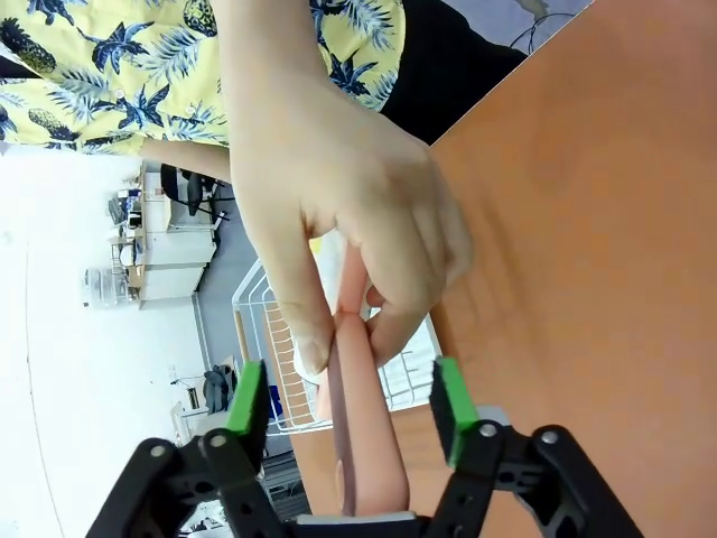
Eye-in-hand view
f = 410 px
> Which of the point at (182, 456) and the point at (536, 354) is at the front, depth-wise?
The point at (182, 456).
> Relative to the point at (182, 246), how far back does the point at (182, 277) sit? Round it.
Around 0.7 metres.
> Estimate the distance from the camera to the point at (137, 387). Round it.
Around 4.8 metres.
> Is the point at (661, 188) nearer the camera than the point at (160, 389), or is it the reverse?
The point at (661, 188).
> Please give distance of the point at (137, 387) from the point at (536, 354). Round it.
Around 5.6 metres.
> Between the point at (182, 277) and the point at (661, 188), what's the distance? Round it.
Around 5.5 metres.
